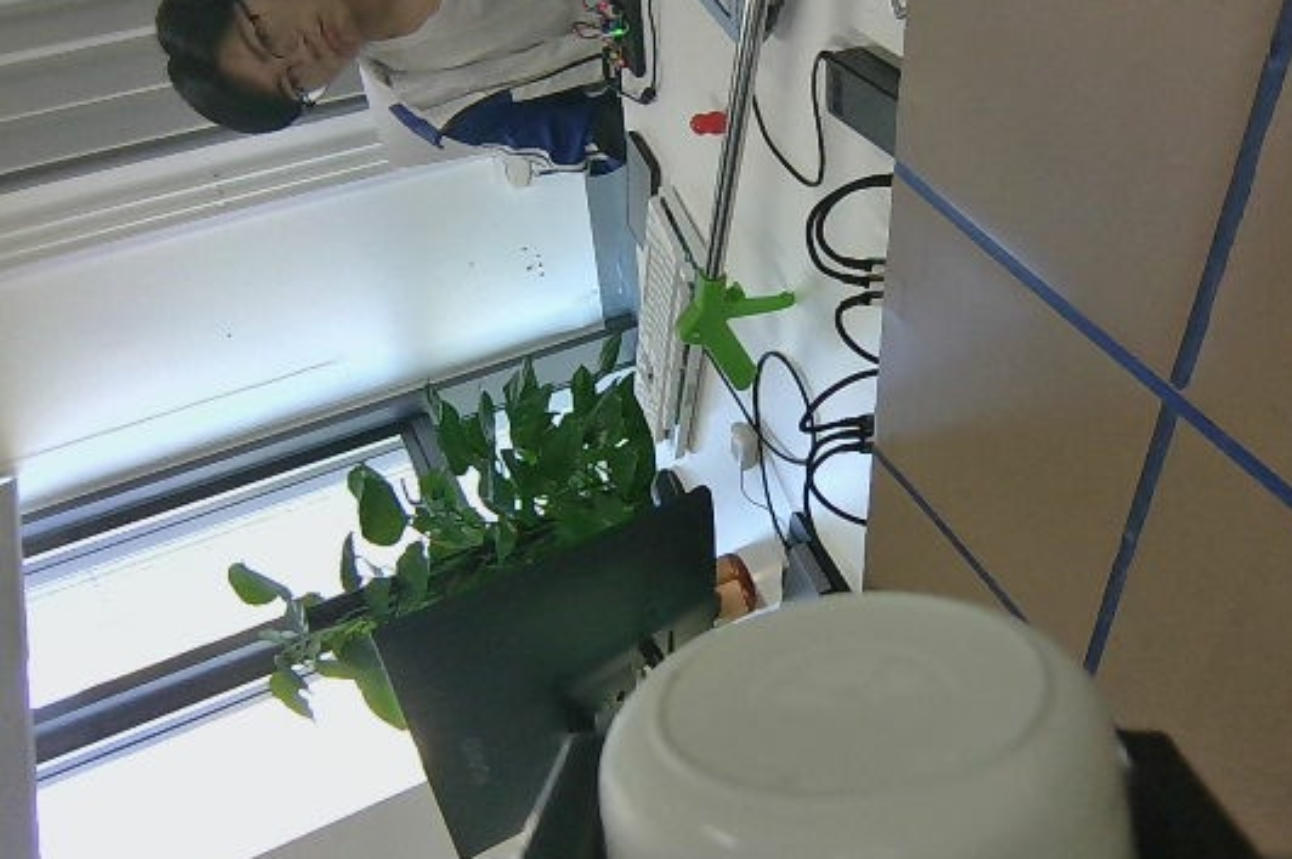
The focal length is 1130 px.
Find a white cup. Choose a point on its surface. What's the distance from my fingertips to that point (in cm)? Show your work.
Where the fingertips would meet: at (865, 784), depth ≈ 16.0 cm
White cup: at (851, 777), depth ≈ 11.2 cm
Forward = object depth − fingertip depth = 11.2 − 16.0 = -4.8 cm
Right of the fingertips ≈ -0.5 cm
Down from the fingertips ≈ -1.8 cm
Total distance = √(forward² + right² + down²) = √((-4.8)² + (-0.5)² + (-1.8)²) = 5.2 cm
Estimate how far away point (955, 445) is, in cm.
73.0
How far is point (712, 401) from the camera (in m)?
1.397
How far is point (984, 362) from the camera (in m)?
0.665
